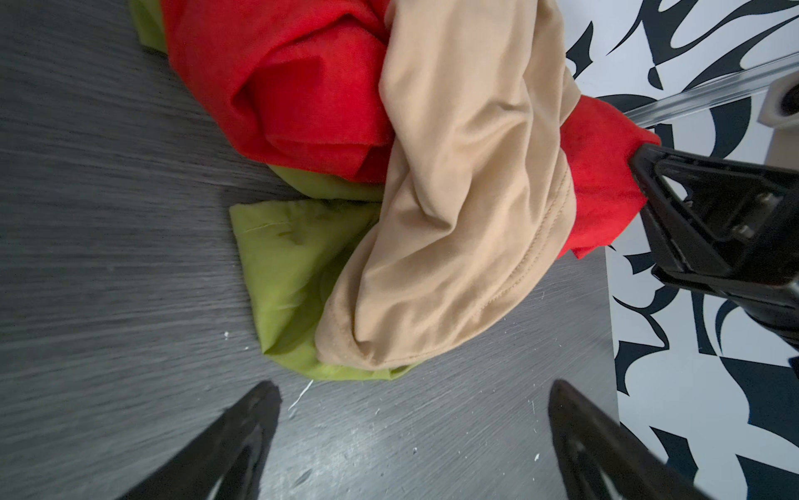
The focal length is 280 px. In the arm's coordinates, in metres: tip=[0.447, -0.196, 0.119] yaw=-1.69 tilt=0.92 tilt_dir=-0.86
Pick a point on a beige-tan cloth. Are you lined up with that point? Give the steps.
Beige-tan cloth: pixel (464, 242)
Where the gripper would land, going straight down: (310, 361)
Gap right in the picture ≈ 0.039 m
Gap up in the picture ≈ 0.055 m
Picture right, in the arm's axes = (cos(yaw), sin(yaw)) = (cos(-1.69), sin(-1.69)) = (-0.119, -0.993)
Picture up, in the arm's axes = (-sin(yaw), cos(yaw)) = (0.993, -0.119)
Move = gap right × picture right + gap up × picture up = 0.039 × (-0.119, -0.993) + 0.055 × (0.993, -0.119) = (0.050, -0.045) m
Target = tip + move = (0.447, -0.196) + (0.050, -0.045) = (0.497, -0.241) m
Length of the move = √(0.050² + (-0.045)²) = 0.067 m
Lined up (within 0.02 m)? 0.067 ≥ 0.02, so no
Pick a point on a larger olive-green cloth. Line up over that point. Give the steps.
Larger olive-green cloth: pixel (298, 240)
Where the gripper would land, going straight down: (310, 361)
Gap right in the picture ≈ -0.011 m
Gap up in the picture ≈ 0.059 m
Picture right, in the arm's axes = (cos(yaw), sin(yaw)) = (cos(-1.69), sin(-1.69)) = (-0.119, -0.993)
Picture up, in the arm's axes = (-sin(yaw), cos(yaw)) = (0.993, -0.119)
Move = gap right × picture right + gap up × picture up = -0.011 × (-0.119, -0.993) + 0.059 × (0.993, -0.119) = (0.060, 0.004) m
Target = tip + move = (0.447, -0.196) + (0.060, 0.004) = (0.507, -0.192) m
Length of the move = √(0.060² + 0.004²) = 0.060 m
Already lined up (within 0.02 m)? 0.060 ≥ 0.02, so no
